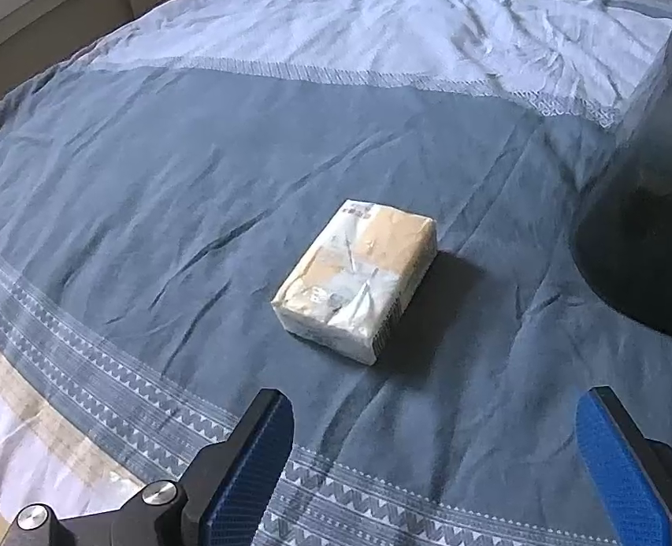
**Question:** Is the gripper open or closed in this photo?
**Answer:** The gripper is open.

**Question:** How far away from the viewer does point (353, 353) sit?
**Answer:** 19.0 cm

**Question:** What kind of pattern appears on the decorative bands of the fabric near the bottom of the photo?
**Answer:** The bands carry rows of small white zigzag and triangle shapes.

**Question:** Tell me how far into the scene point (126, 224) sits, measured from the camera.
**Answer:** 29.0 cm

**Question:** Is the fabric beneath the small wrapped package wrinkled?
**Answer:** Yes, it is wrinkled.

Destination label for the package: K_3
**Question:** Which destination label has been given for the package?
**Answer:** The destination label given for the package is K_3.

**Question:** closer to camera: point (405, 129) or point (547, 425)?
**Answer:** point (547, 425)

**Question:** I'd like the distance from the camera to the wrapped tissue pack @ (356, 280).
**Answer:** 19.2 cm

